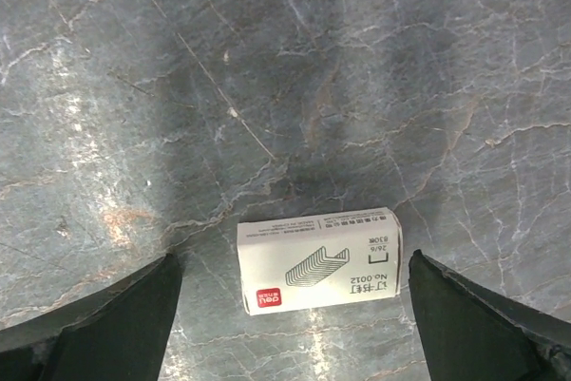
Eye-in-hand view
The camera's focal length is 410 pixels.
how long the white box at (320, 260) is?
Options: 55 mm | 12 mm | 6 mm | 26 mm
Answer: 55 mm
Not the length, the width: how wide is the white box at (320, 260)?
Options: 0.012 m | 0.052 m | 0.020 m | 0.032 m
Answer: 0.032 m
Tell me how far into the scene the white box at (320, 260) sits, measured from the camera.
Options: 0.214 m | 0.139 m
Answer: 0.139 m
